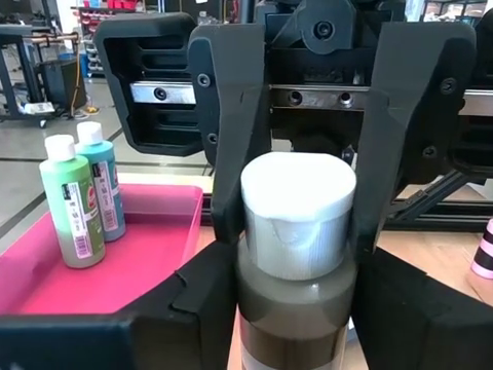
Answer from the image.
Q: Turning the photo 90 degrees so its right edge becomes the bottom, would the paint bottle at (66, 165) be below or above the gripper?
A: above
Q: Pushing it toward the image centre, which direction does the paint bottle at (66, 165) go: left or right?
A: right
